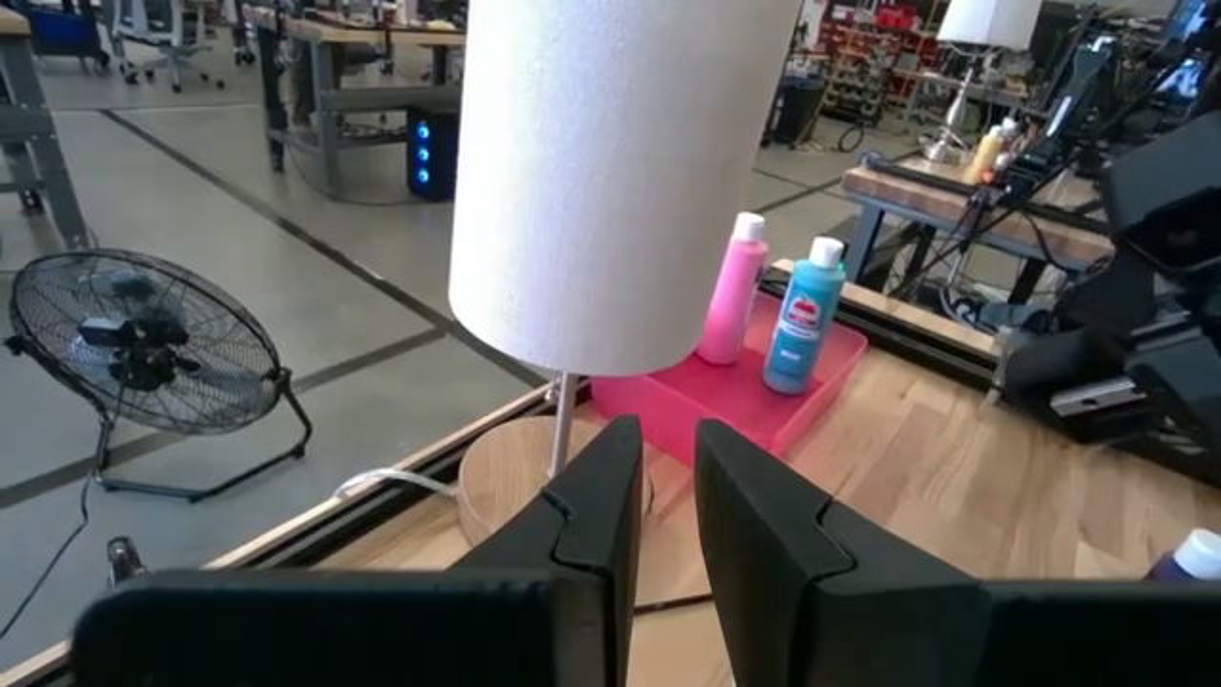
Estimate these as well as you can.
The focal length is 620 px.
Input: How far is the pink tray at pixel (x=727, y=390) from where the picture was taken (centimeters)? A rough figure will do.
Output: 65 centimeters
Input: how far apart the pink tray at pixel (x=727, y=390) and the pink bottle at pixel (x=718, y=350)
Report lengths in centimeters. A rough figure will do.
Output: 5 centimeters
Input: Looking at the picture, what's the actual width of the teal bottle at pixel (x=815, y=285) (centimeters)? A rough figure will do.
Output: 5 centimeters
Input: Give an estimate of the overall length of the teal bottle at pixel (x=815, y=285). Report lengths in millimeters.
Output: 163 millimeters
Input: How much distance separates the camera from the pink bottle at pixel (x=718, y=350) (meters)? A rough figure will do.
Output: 0.68 meters
